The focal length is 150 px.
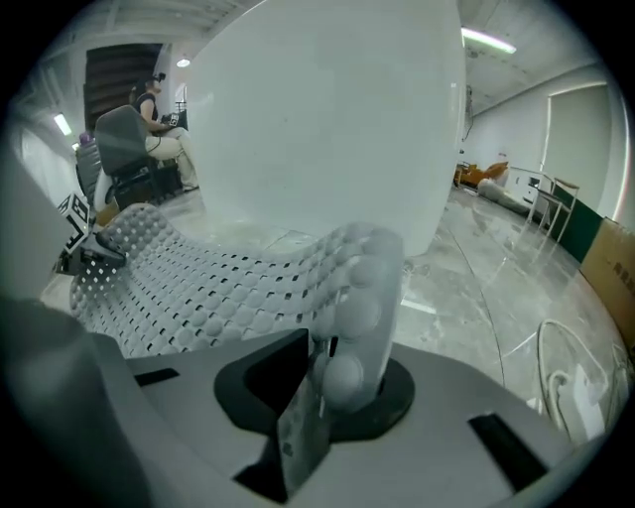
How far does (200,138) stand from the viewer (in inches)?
12.23

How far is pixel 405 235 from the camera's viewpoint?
0.24m

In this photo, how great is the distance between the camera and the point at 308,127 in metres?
0.21

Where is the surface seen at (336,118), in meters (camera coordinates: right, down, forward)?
(0.028, -0.209, 0.182)

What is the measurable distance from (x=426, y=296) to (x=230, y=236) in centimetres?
40.6

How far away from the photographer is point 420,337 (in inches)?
5.45

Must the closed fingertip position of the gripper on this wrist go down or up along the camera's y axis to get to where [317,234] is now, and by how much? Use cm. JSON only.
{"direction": "up", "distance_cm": 9.6}

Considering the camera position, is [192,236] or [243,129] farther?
[192,236]

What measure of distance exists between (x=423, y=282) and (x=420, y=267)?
0.127 ft

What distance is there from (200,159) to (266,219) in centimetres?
32.7

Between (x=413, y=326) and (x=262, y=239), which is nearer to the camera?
(x=413, y=326)

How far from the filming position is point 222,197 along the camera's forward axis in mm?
402

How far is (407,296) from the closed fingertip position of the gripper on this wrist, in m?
0.15

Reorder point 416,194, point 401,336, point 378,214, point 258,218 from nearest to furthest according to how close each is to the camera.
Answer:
1. point 401,336
2. point 416,194
3. point 378,214
4. point 258,218

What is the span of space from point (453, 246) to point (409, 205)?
0.705ft

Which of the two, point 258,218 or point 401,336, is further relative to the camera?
point 258,218

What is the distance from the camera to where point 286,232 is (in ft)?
1.10

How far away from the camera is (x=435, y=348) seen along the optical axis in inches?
4.91

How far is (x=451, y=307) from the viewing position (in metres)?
0.17

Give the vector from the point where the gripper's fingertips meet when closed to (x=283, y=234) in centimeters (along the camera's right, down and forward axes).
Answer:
(-7.2, -9.8, 22.1)

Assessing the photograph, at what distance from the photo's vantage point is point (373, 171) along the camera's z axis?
207 millimetres

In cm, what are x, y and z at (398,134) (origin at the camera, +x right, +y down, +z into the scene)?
(11.2, -16.9, 16.2)

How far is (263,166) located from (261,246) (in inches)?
6.84

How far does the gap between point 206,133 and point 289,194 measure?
0.33m

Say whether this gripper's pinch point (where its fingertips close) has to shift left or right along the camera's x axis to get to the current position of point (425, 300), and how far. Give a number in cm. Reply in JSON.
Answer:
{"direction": "right", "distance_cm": 15.7}

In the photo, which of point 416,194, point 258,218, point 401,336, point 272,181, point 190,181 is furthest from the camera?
point 190,181

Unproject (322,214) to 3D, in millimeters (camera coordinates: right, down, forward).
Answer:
(8, -78, 286)
